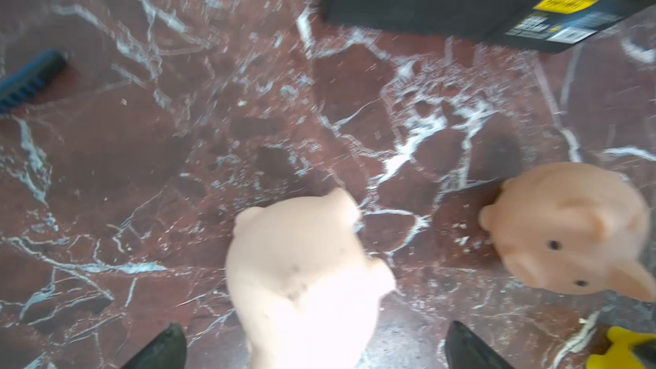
> Work out how far the gripper fingertips are from the peach-pink piggy bank at (566, 220). (in centimeters) A rough figure will do. Spell it out.
twenty-four centimetres
